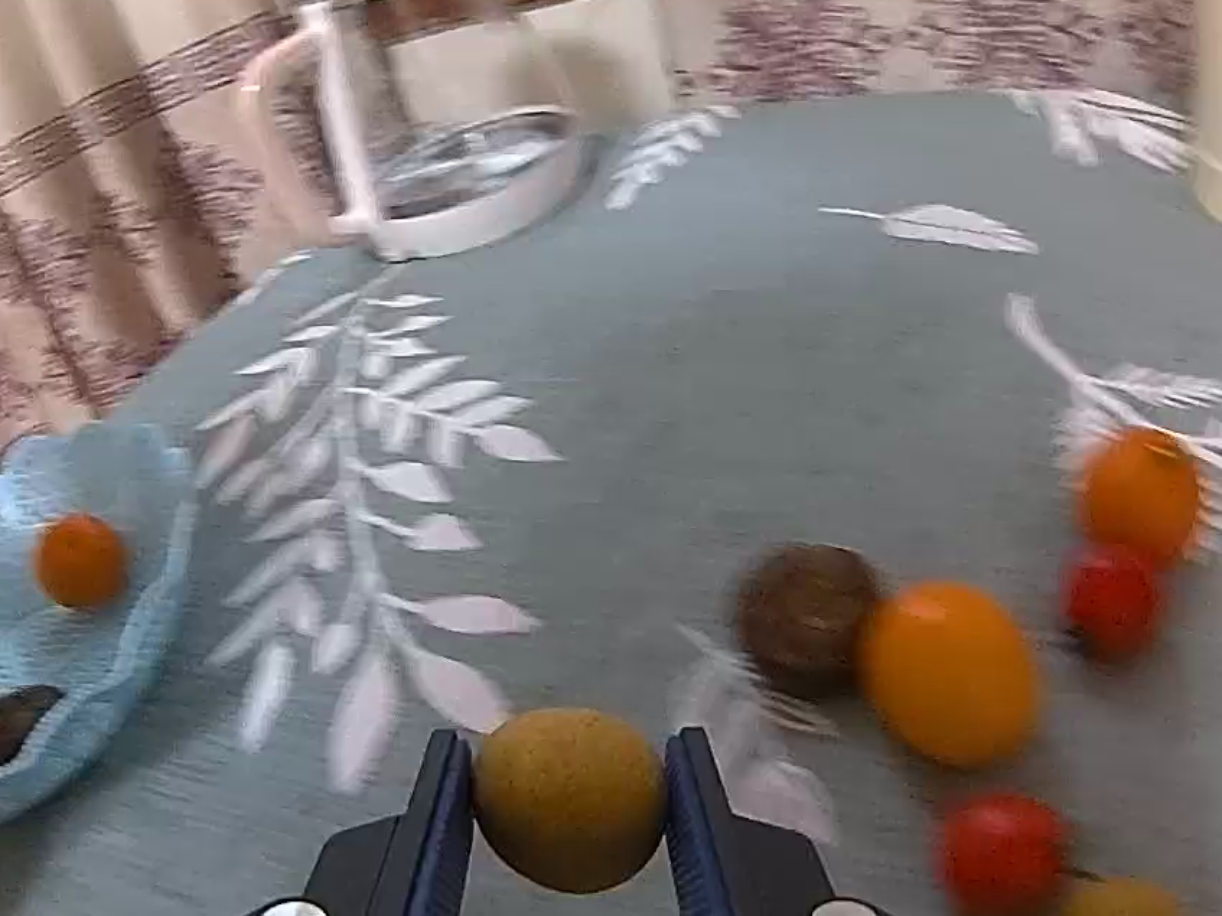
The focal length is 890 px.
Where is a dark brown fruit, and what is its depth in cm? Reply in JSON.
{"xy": [804, 609], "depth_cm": 21.4}
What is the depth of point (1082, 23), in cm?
44.8
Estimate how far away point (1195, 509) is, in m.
0.19
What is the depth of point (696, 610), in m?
0.25
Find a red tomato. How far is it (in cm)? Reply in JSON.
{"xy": [1004, 843], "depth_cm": 15.3}
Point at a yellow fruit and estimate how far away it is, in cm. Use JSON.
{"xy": [948, 661], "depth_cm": 18.1}
